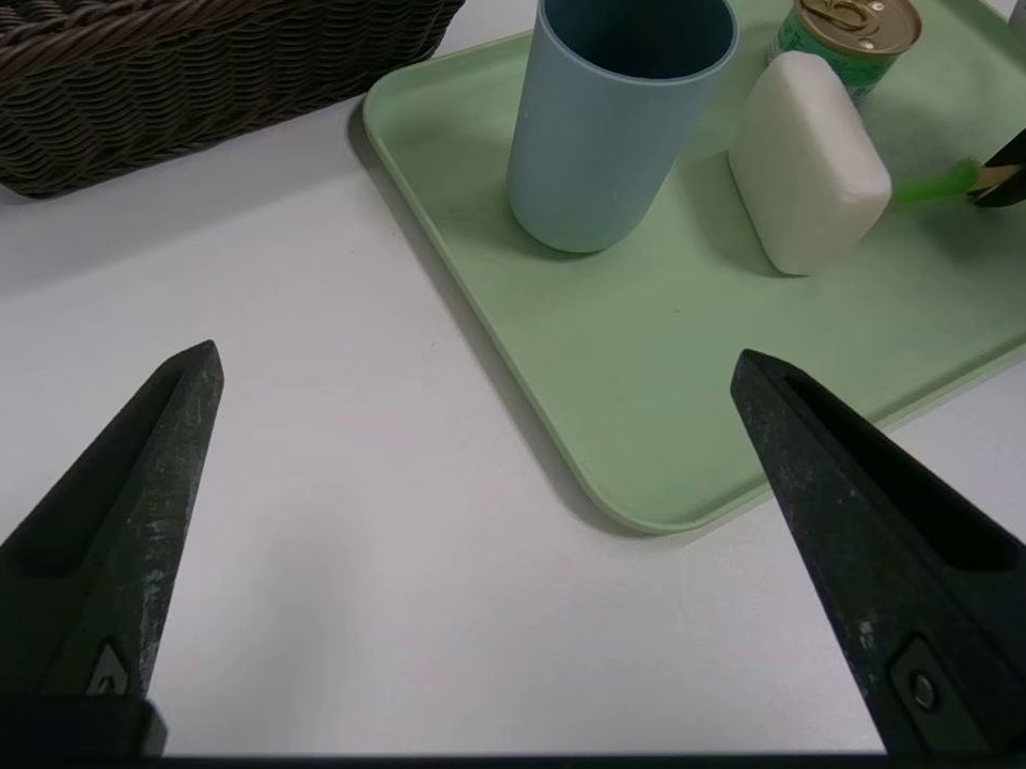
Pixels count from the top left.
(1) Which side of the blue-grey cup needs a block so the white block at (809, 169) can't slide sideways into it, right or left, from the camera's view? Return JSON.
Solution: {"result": "right"}
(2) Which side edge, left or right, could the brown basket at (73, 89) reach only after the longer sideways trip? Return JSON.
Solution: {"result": "right"}
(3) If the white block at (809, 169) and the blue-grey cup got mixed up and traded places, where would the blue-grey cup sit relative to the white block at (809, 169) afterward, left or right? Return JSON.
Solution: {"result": "right"}
